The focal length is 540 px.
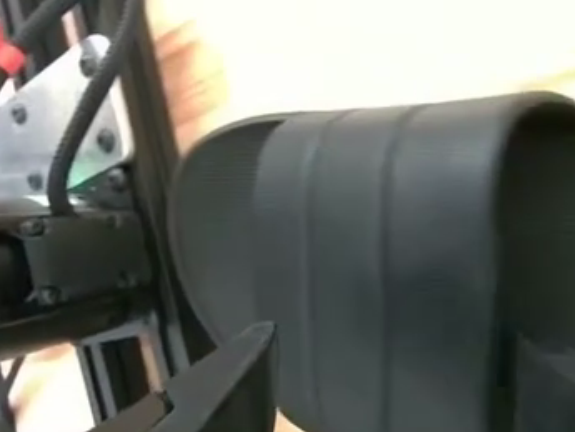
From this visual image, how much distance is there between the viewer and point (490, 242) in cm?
9.6

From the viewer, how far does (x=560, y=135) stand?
119 millimetres

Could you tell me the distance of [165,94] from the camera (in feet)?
0.772

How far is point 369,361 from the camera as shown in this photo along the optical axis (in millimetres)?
122

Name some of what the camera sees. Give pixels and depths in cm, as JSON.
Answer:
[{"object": "slide", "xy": [437, 281], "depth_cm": 10.4}]

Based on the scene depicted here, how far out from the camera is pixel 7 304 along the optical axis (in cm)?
17.4

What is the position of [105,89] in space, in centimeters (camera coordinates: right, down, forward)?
(-6.2, -4.3, 19.5)

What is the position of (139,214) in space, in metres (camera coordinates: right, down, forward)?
(-0.057, 0.000, 0.217)

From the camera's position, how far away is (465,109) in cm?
10.6

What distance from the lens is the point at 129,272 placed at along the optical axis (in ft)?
0.670

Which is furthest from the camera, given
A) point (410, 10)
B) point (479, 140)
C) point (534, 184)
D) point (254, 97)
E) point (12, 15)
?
point (12, 15)

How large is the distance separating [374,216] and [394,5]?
0.089 metres

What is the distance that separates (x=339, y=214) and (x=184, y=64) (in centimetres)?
13.2

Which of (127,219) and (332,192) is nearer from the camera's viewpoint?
(332,192)

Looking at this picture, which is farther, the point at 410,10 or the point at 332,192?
the point at 410,10

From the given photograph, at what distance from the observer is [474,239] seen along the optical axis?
0.097 m

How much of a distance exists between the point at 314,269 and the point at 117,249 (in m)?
0.097

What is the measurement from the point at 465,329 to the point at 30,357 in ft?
0.964
